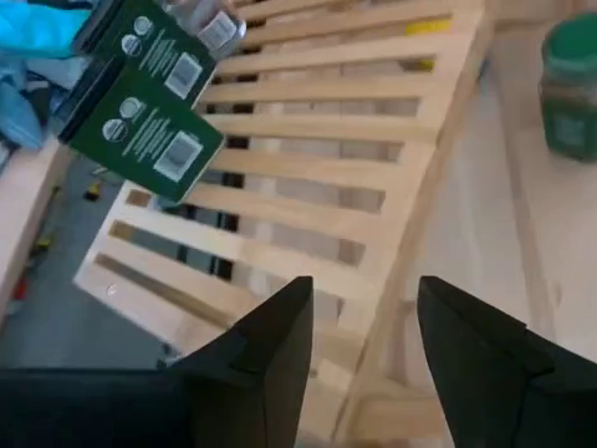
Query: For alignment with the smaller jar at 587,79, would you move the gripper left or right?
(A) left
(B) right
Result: B
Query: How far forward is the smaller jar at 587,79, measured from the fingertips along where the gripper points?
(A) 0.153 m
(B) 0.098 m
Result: A
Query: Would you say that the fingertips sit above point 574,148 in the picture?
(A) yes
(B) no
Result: B
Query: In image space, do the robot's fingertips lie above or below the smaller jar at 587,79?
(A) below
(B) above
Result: A
